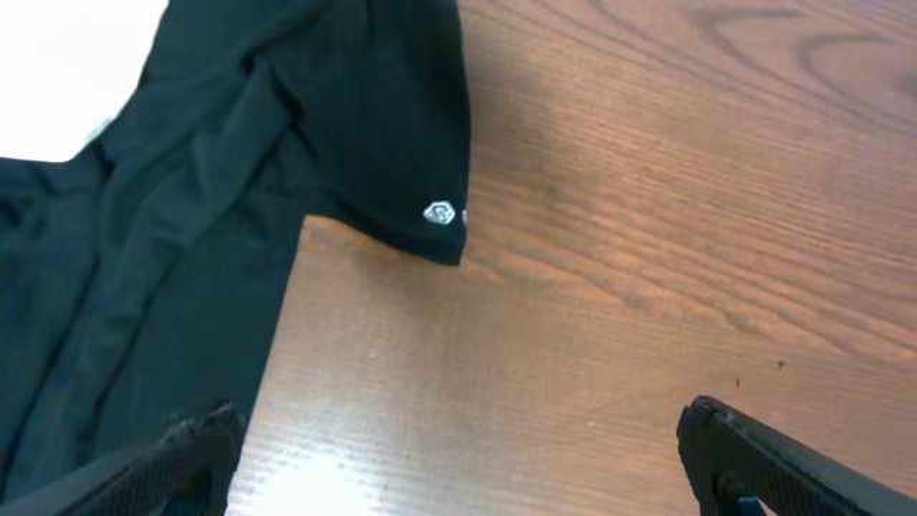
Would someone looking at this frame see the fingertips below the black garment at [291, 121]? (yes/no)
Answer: Yes
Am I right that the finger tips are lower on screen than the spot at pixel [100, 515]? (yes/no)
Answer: No
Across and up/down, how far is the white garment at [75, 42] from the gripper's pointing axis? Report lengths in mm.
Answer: Left: 232 millimeters / up: 68 millimeters
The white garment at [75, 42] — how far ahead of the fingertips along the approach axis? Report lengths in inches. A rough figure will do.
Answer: 9 inches
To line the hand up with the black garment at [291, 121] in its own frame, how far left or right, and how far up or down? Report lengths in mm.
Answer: Left: 107 millimeters / up: 22 millimeters
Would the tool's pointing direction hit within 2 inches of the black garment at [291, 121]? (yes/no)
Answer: No
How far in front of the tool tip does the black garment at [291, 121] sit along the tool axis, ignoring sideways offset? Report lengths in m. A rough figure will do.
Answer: 0.23 meters
